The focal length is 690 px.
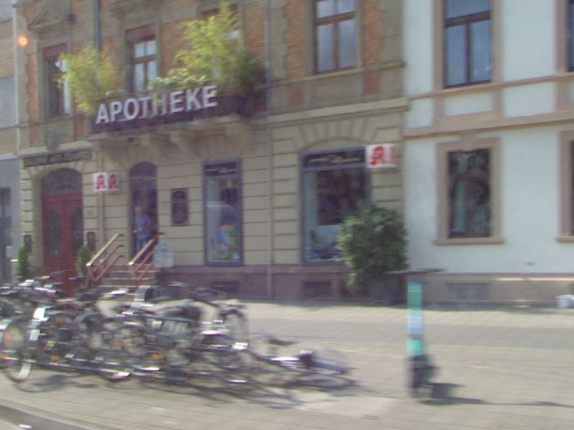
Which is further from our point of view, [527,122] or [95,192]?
[95,192]

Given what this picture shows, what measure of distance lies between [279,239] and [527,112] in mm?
6465

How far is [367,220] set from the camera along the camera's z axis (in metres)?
15.7

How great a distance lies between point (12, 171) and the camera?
73.8 ft

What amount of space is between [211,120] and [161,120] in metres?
1.66

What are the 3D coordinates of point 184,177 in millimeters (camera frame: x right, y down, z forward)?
(-2896, -996, 19315)

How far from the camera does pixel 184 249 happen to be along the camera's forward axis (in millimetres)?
19351

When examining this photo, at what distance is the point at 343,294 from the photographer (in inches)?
676

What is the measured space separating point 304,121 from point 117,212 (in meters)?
6.75

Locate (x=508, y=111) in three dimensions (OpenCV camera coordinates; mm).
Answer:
(4733, -2126, 15480)

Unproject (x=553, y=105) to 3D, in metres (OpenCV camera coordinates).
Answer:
(5.57, -2.20, 15.16)

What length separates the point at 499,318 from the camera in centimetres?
1346

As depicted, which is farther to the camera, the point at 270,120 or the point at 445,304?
the point at 270,120

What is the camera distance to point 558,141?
1500 cm

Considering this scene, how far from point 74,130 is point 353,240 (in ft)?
33.6

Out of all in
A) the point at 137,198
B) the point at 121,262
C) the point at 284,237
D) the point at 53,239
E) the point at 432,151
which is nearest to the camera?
the point at 432,151

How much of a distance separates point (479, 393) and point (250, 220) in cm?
1159

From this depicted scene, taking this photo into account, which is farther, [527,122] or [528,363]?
[527,122]

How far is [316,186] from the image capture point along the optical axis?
65.6 feet

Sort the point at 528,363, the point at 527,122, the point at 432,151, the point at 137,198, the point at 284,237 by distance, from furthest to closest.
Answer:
the point at 137,198
the point at 284,237
the point at 432,151
the point at 527,122
the point at 528,363

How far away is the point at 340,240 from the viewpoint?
612 inches

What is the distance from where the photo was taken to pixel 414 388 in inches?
291

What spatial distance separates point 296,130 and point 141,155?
4.81 meters
